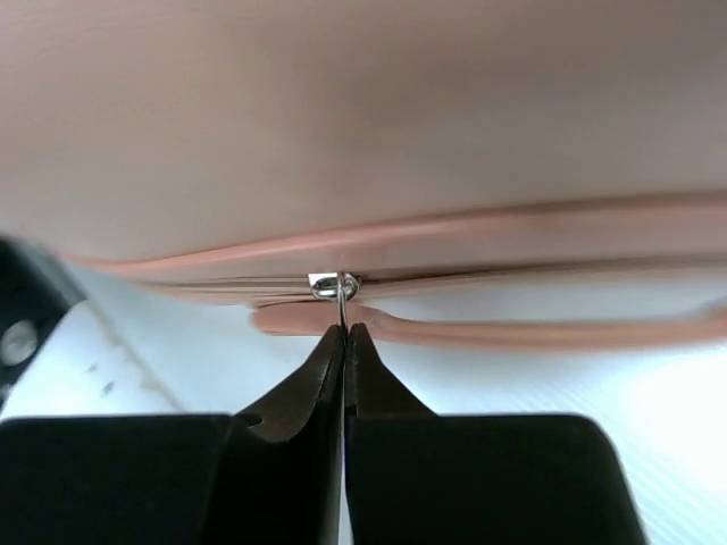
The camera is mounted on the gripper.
Query: how far away is the spot at (x=452, y=409) from the spot at (x=448, y=486)
Answer in metres.
Result: 0.201 metres
Query: In the actual world, the spot at (x=634, y=425) is how far from the spot at (x=566, y=395) (metres)?
Result: 0.030 metres
Query: What is the distance between the camera and the spot at (x=452, y=409) (metres)?
Result: 0.221 metres
Query: Camera-to-spot at (x=90, y=282) range (metres)?
Result: 0.308 metres
Query: What's the length of the vector from the spot at (x=90, y=282) to the spot at (x=181, y=407) (metres)?
Result: 0.117 metres
Query: I'm checking: the spot at (x=310, y=363) further than 0.16 metres from the camera? (Y/N)
Result: N
Query: What depth would a depth sensor at the camera report for the spot at (x=181, y=407) (metres)?
Result: 0.268 metres
Query: Give me the depth of the spot at (x=566, y=395). Answer in metres.
Result: 0.207 metres
